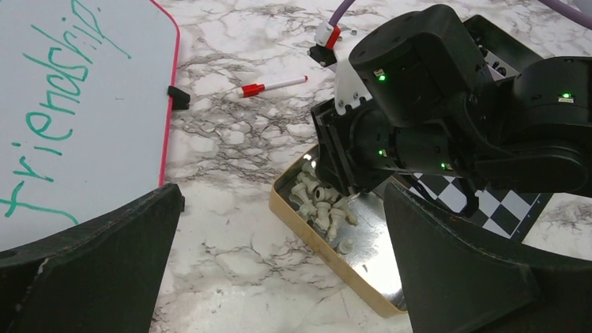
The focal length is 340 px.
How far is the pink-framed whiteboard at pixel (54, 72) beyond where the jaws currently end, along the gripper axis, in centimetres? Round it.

17 cm.

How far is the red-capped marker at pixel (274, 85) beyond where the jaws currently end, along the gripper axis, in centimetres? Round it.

32 cm.

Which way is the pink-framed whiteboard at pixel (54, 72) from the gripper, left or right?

Left.

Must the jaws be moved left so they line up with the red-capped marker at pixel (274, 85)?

Yes.

